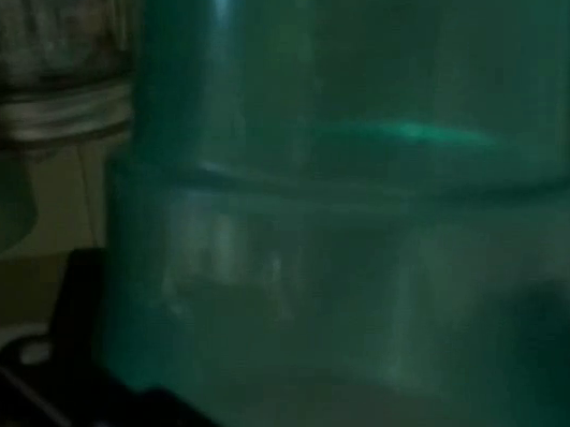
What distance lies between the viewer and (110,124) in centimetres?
20.8

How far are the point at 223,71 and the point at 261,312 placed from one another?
4.4 centimetres

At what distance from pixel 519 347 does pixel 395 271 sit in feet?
0.086

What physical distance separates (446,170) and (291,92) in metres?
0.030

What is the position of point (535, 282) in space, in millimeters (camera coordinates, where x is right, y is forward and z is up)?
(43, 145, -12)

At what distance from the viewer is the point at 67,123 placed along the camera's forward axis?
202mm

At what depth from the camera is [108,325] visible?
0.493ft

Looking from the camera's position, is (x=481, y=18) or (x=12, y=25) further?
(x=12, y=25)

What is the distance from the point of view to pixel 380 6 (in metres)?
0.139

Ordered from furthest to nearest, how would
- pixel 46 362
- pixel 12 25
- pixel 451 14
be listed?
pixel 12 25, pixel 451 14, pixel 46 362

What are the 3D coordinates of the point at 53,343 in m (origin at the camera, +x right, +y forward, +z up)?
(-0.035, 0.114, -0.020)

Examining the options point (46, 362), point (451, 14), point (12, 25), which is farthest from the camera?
point (12, 25)

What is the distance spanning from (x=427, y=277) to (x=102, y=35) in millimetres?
110

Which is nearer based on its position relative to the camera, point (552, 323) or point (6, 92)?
point (552, 323)

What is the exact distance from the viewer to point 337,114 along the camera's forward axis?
142mm

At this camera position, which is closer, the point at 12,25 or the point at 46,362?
the point at 46,362

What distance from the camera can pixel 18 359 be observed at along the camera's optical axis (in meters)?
0.109

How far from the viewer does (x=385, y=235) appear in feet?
0.456

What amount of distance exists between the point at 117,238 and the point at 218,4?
1.89 inches

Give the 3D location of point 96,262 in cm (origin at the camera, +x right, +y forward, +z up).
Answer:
(-3.5, 14.3, -0.9)

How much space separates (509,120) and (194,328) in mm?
67

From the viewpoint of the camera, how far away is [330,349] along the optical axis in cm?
14.3

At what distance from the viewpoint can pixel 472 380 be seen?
14.6cm
